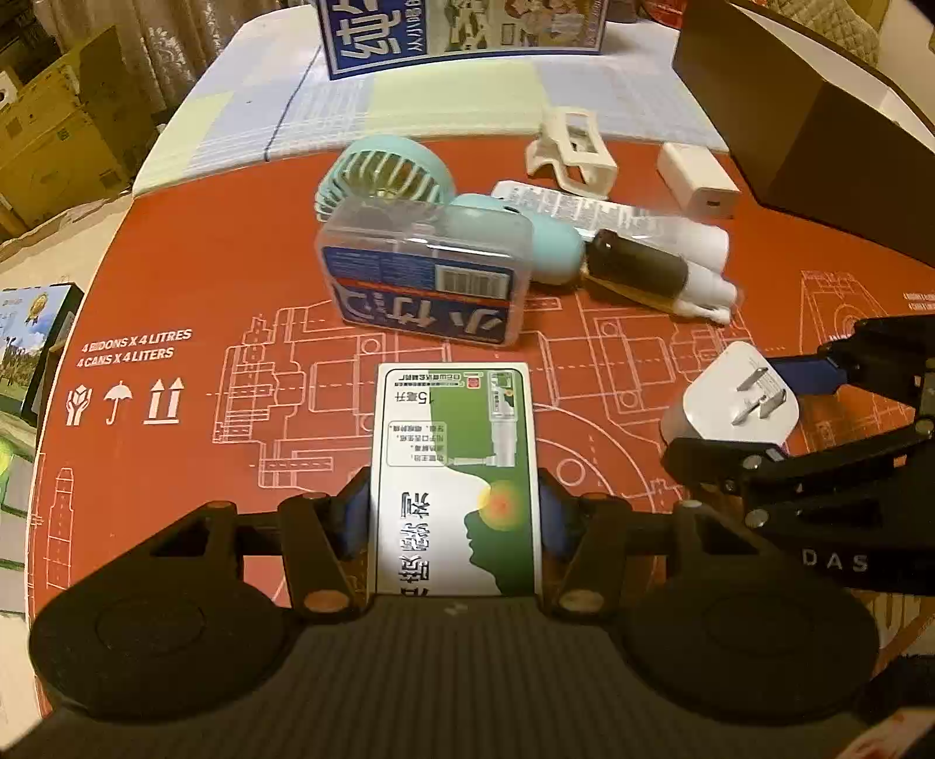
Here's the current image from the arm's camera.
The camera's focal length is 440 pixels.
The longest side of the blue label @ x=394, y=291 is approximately 7.4 centimetres.
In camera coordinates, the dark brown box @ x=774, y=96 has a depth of 20.1 centimetres.
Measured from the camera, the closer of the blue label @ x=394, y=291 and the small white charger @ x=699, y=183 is the blue label.
